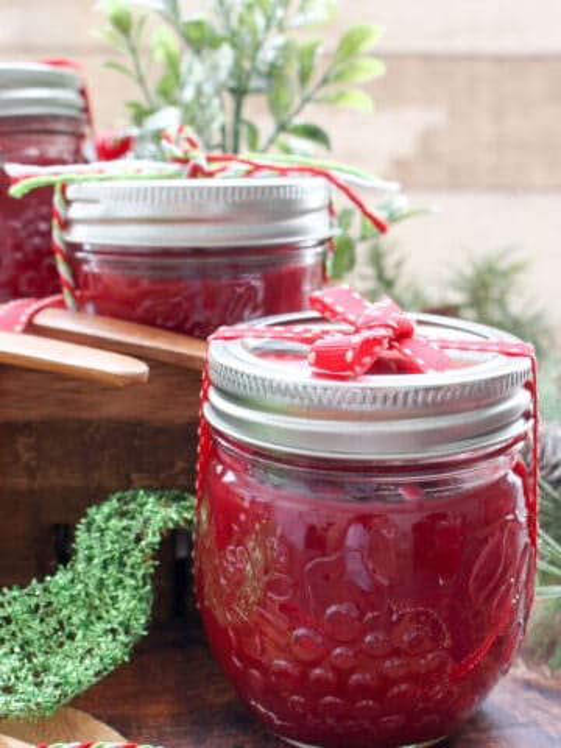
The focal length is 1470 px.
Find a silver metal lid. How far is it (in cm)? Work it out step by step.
Pixel: (368, 401)
Endpoints: (209, 395), (530, 404)
Apparent size = √((530 − 209)² + (404 − 395)²) = 321 px
Real size ≈ 7.0 cm
Distance = focal length × real size / apparent size = 1470 × 7.0 / 321 = 32.1 cm
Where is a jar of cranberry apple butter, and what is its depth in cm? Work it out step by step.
Pixel: (197, 248)
Endpoints: (69, 251), (328, 242)
Apparent size = √((328 − 69)² + (251 − 242)²) = 259 px
Real size ≈ 6.8 cm
Distance = focal length × real size / apparent size = 1470 × 6.8 / 259 = 38.6 cm
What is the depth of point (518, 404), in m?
0.33
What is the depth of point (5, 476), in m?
0.39
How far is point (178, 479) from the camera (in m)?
0.40
